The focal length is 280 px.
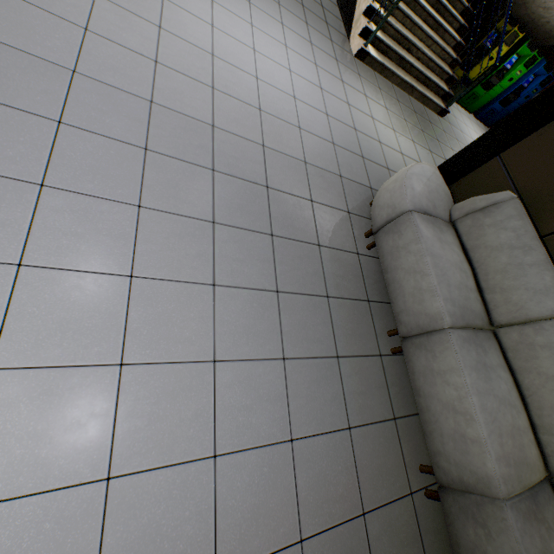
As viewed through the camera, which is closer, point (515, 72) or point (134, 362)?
point (134, 362)

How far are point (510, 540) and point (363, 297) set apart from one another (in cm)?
177

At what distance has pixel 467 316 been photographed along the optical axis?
2.22 meters

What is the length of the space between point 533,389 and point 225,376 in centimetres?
229

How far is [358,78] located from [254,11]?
191 centimetres

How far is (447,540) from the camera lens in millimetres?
2078

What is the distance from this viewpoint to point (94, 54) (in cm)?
209

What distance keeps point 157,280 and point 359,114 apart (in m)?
3.87

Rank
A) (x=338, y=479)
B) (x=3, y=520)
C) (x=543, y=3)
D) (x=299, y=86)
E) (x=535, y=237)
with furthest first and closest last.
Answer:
(x=543, y=3) > (x=299, y=86) > (x=535, y=237) > (x=338, y=479) > (x=3, y=520)

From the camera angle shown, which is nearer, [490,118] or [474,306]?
[474,306]

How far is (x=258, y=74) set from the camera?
10.2 ft

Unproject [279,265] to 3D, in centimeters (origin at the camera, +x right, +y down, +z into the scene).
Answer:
(2, -9, 224)

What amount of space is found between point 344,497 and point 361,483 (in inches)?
6.6

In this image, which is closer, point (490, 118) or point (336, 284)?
point (336, 284)

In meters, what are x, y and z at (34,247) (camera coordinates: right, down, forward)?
(-1.27, -0.16, 1.45)

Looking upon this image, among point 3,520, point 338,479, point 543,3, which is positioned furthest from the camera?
point 543,3

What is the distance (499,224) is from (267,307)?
7.18 ft

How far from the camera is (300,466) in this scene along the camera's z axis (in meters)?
1.73

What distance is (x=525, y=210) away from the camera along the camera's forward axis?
2.47 meters

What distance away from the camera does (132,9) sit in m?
2.48

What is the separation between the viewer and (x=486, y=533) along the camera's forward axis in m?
1.73

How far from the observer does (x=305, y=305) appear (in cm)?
223

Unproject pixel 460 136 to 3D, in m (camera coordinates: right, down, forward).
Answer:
(4.17, -3.21, 6.32)
